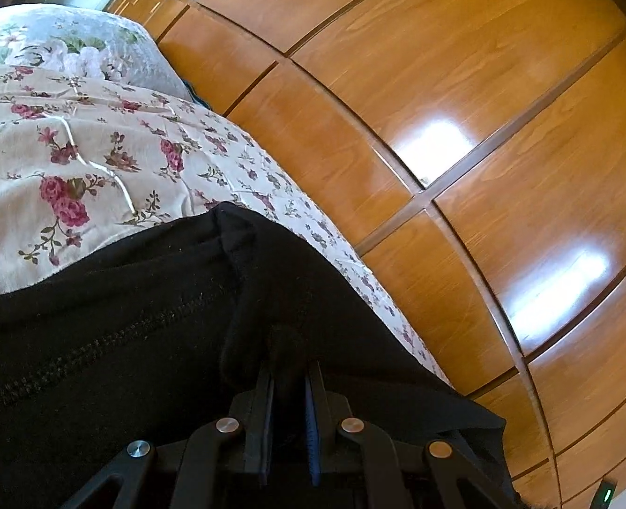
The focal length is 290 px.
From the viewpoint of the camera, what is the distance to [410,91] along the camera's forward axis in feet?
1.468

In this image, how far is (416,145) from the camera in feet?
1.521

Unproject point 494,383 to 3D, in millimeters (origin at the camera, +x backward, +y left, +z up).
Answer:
(-469, -388, -251)

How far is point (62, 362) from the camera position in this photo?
0.066 metres

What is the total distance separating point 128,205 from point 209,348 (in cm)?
9.2

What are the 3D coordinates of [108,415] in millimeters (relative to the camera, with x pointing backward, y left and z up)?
(-68, 70, -54)

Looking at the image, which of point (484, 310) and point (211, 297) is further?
point (484, 310)

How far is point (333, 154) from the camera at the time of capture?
50.7 cm

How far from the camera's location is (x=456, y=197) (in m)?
0.456

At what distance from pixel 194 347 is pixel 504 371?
23.74 inches

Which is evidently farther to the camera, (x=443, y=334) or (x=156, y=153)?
(x=443, y=334)

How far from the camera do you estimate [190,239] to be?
149 millimetres

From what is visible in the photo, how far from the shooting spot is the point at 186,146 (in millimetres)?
244

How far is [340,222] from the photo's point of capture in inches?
20.53

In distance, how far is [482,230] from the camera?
1.474 feet

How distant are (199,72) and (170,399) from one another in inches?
28.05

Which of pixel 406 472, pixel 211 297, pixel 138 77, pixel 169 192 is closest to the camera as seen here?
pixel 406 472

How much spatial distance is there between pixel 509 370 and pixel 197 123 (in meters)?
0.691

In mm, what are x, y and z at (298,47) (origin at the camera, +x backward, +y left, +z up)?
(-487, 19, 439)

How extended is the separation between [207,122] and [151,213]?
242 millimetres

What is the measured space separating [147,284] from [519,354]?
2.065 ft

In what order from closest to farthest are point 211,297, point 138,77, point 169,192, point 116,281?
point 116,281
point 211,297
point 169,192
point 138,77

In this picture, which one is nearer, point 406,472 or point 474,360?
point 406,472
